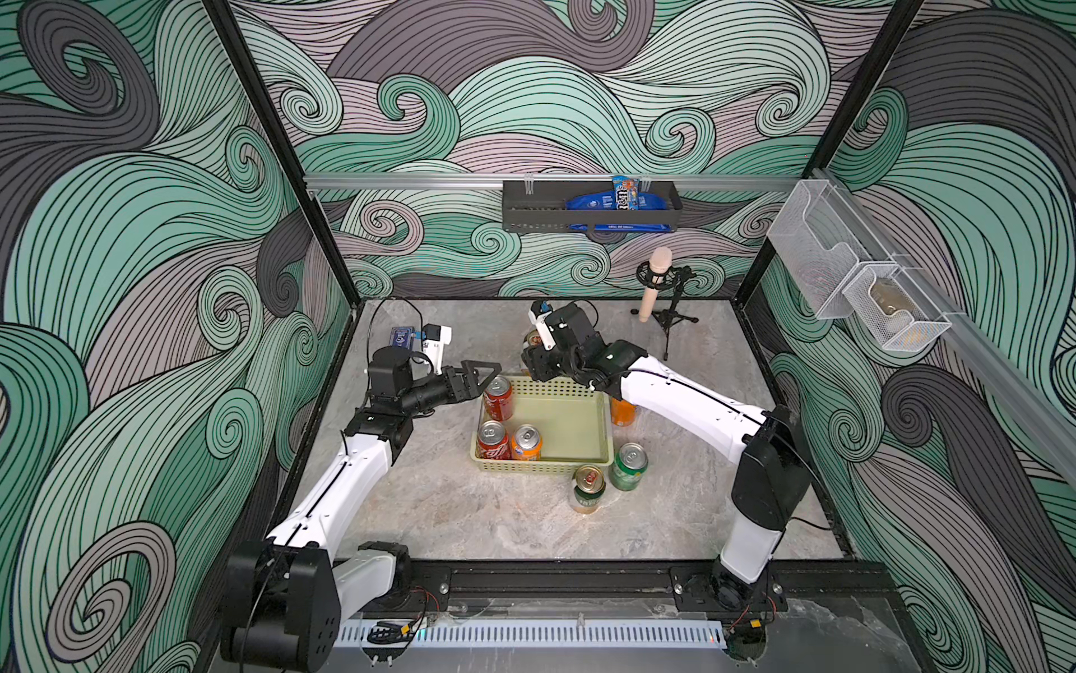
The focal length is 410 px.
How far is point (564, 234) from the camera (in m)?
1.11
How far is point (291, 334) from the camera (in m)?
0.96
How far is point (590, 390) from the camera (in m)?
0.62
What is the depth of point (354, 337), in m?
1.15
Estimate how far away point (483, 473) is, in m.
0.89
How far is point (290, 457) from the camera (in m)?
0.95
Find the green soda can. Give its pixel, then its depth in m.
(629, 470), 0.785 m
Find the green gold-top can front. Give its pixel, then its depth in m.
(589, 481), 0.770 m
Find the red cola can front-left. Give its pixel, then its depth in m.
(493, 435), 0.830 m
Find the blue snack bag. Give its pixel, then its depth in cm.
(649, 201), 93.9 cm
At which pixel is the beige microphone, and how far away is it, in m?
(662, 258), 0.917 m
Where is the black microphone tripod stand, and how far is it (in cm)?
(669, 284), 94.9 cm
